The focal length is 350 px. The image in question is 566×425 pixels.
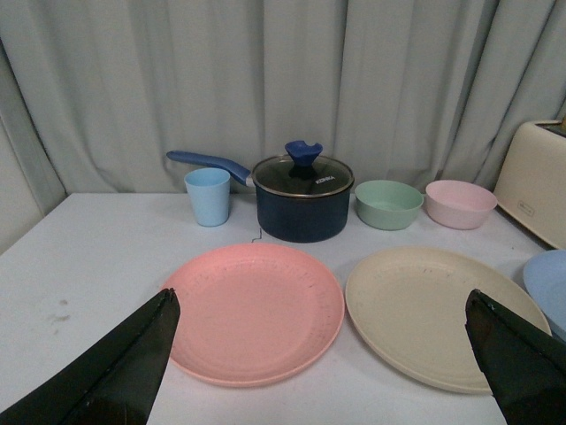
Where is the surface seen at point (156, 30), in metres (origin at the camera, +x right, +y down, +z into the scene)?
(-0.194, -0.288, 0.540)

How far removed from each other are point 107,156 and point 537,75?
2.497ft

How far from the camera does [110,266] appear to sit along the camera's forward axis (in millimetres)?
525

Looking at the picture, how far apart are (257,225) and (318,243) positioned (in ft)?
0.38

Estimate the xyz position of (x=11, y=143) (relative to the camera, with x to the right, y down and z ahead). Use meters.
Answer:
(-0.442, -0.120, 0.570)

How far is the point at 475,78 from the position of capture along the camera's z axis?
0.59 metres

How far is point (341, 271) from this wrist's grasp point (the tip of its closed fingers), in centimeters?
42.8

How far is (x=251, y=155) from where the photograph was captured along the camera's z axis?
0.66 metres

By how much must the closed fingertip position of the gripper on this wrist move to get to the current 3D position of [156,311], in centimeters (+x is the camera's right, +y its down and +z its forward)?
(-4.0, 0.2, -1.5)

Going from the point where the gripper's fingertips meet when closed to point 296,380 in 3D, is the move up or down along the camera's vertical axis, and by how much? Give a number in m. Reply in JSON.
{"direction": "down", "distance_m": 0.148}

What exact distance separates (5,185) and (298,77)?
0.51m

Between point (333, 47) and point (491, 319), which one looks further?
point (333, 47)

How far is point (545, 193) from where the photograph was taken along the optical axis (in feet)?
1.83

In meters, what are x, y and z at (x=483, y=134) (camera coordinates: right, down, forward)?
(0.364, -0.152, 0.637)

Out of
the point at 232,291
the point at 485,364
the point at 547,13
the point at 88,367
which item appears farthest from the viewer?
the point at 547,13

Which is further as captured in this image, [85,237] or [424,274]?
[85,237]

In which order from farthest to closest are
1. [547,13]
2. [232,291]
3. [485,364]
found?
[547,13], [232,291], [485,364]

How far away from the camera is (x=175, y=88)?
58.8 cm

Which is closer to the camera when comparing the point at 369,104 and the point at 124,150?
the point at 369,104

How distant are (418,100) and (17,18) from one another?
2.087 feet

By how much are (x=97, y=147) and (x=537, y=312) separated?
28.40 inches

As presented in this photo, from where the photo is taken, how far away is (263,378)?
352mm

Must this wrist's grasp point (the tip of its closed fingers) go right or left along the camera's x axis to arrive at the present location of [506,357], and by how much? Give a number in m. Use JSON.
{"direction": "right", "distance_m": 0.044}

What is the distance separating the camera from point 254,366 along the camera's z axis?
1.226 ft

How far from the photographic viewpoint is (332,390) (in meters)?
0.35

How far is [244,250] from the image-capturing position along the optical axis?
0.52m

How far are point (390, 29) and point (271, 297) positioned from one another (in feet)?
1.42
